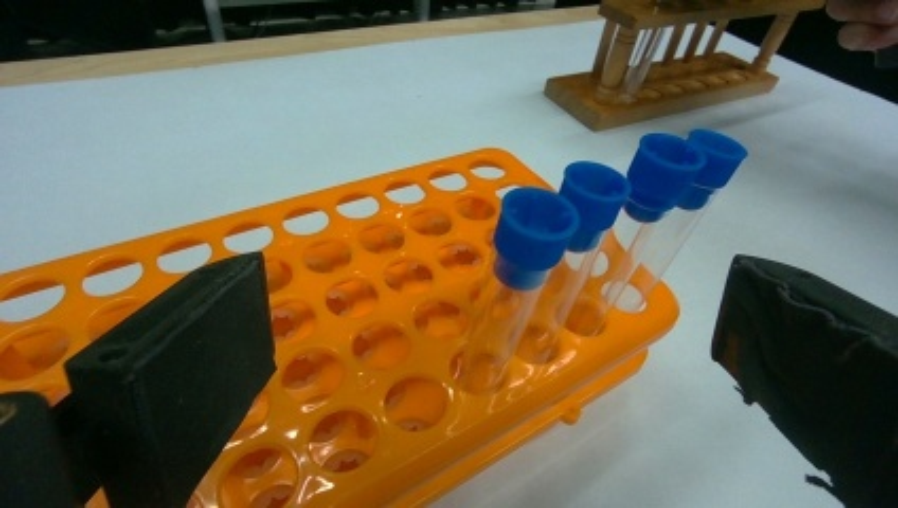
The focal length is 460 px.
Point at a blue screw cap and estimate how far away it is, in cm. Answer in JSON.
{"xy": [668, 161], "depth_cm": 11.8}
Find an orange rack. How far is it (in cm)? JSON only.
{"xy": [363, 434], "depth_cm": 12.9}
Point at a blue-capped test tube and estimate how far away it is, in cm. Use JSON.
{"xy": [536, 216], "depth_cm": 9.7}
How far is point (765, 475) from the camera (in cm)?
17.9
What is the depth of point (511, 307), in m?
0.108
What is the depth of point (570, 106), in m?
0.376
